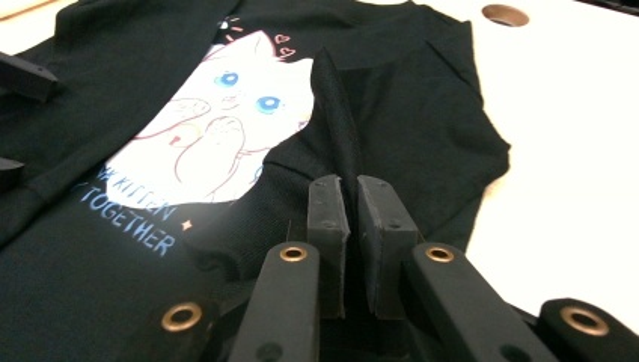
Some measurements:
How far from the camera would you say point (58, 189) is in millimeters? 192 mm
Now determine: point (596, 65) or point (168, 86), which is farther from the camera? point (596, 65)
What's the as-the-crow-flies distance from point (168, 86) to point (186, 80) in millimeters? 15 mm
Checking: how far is point (593, 178) from my camera right now in millimeters? 216 mm
is point (241, 154) further away than 300 mm from cam
Reply YES or NO. NO
What distance separates point (186, 80) from the camera in millimeters? 263 mm
camera to point (421, 228) distance pls
[millimeters] 185 mm
Give the 3D distance separating point (593, 178) and point (58, 189). [millimeters] 337 mm
